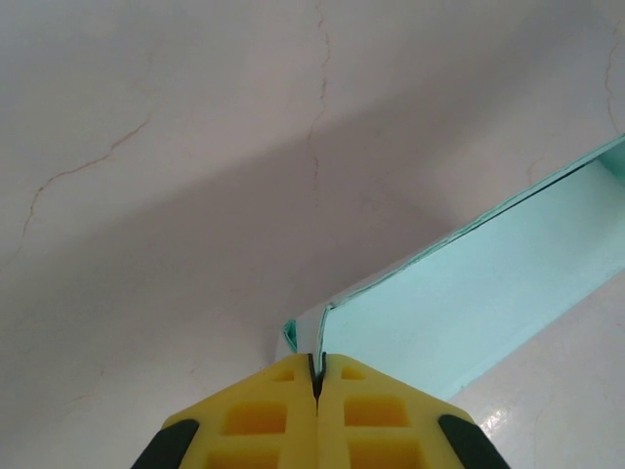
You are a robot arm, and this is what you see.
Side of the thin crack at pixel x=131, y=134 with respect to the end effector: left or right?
Relative to my fingers, the thin crack at pixel x=131, y=134 is on my left.

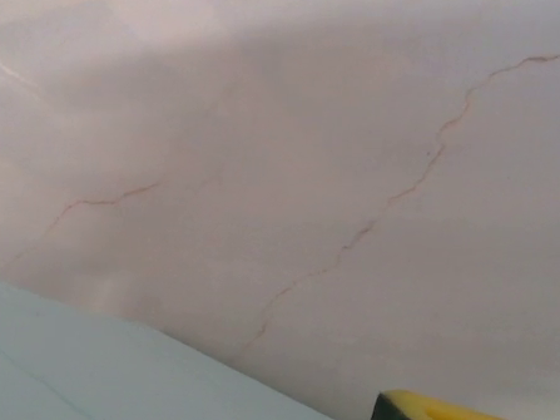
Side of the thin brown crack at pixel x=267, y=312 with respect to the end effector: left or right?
Relative to my fingers, the thin brown crack at pixel x=267, y=312 is on my right.

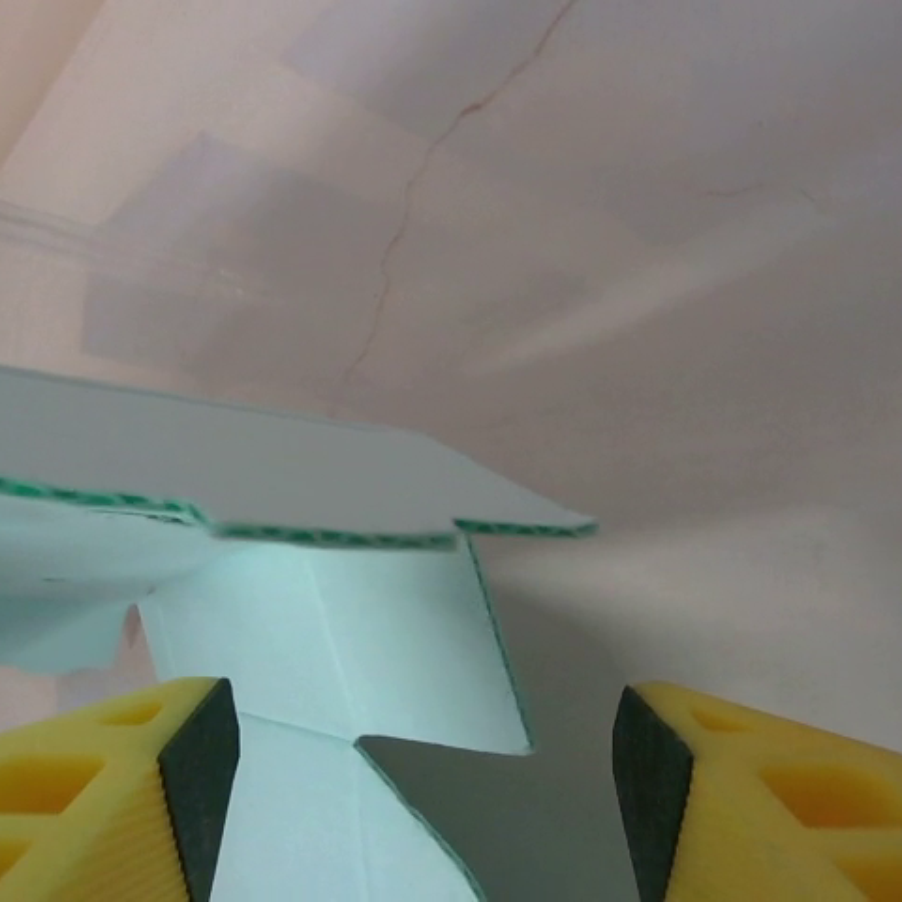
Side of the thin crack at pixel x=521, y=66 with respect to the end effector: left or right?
Relative to my fingers, the thin crack at pixel x=521, y=66 is on my right.

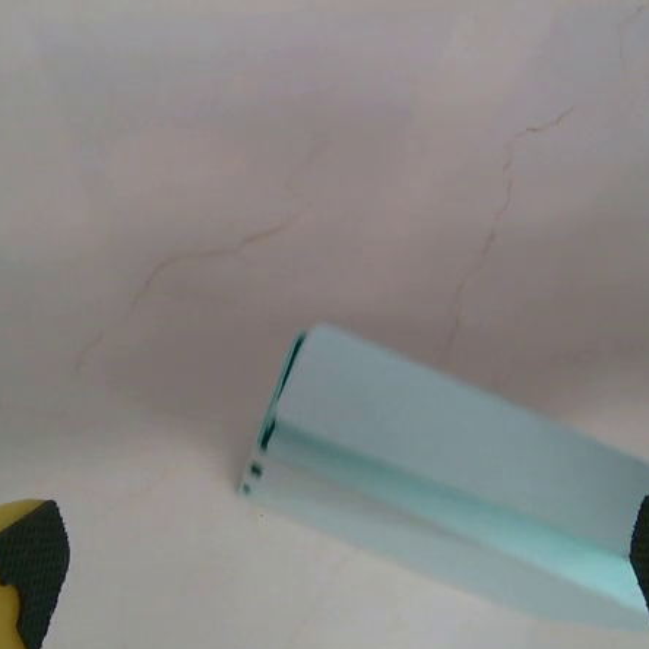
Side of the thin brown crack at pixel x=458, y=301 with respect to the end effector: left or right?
Relative to my fingers, the thin brown crack at pixel x=458, y=301 is on my right.

